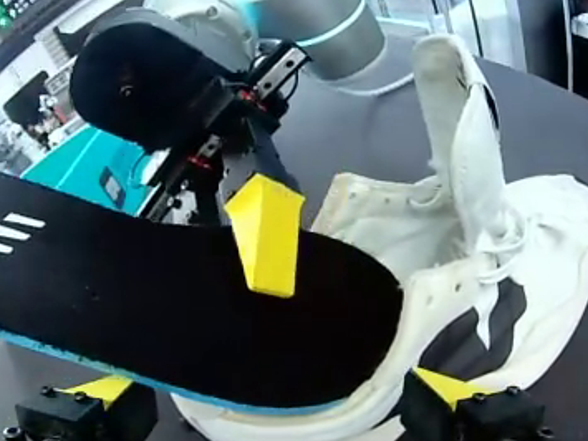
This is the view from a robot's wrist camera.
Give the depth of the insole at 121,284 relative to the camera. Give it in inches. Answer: 3.6 inches from the camera.
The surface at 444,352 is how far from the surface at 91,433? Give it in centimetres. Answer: About 14.1 centimetres.
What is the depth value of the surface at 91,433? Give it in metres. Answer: 0.061 metres, roughly.
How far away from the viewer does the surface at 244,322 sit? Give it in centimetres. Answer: It's about 10.7 centimetres away.
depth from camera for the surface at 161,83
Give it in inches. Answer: Looks like 6.2 inches.
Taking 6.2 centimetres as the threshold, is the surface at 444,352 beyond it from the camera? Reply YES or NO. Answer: YES
